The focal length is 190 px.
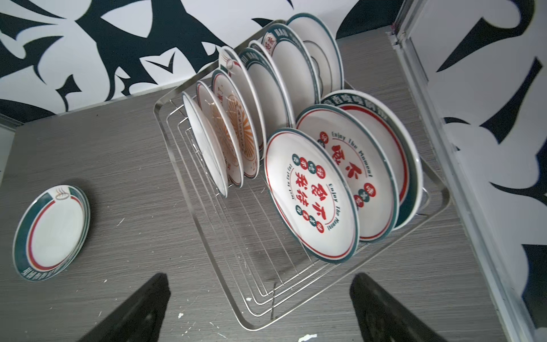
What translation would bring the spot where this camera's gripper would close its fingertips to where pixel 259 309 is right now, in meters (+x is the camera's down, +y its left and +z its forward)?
(0.177, 0.001, 0.246)

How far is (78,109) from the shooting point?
2.016 ft

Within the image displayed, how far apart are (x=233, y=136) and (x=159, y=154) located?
0.300 metres

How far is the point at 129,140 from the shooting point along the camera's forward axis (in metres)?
0.508

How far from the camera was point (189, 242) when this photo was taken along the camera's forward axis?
40.0 cm

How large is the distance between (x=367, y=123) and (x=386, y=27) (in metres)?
0.420

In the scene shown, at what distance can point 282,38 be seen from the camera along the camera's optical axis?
0.948ft

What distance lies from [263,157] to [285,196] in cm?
7.8

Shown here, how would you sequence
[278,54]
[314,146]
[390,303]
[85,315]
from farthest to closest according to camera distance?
1. [85,315]
2. [278,54]
3. [314,146]
4. [390,303]

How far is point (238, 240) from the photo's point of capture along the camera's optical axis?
38.2 centimetres

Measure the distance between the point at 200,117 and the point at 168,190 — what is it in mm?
247

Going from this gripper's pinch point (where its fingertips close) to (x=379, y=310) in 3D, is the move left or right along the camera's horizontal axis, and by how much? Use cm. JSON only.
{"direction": "right", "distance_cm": 4.7}

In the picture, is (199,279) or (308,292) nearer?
(308,292)

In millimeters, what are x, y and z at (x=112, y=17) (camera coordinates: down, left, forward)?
(-309, 313, 403)

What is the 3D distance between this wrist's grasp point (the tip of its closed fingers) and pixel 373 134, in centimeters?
20.0

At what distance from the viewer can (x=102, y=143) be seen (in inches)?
20.62

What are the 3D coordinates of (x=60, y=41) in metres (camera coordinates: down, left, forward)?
(-0.282, 0.455, 0.433)

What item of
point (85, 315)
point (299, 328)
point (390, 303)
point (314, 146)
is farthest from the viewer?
point (85, 315)

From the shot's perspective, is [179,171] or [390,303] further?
[179,171]

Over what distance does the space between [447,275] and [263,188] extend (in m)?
0.330

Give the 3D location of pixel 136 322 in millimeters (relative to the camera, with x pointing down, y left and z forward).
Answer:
(50, 45, 68)

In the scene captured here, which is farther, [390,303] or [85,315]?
[85,315]

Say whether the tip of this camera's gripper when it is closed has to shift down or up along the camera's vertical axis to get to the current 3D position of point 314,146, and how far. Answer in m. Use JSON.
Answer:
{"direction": "up", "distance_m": 0.081}

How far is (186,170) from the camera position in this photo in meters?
0.451

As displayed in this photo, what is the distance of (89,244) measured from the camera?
1.459 feet

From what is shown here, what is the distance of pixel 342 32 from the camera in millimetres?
480

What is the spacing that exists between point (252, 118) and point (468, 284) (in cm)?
40.9
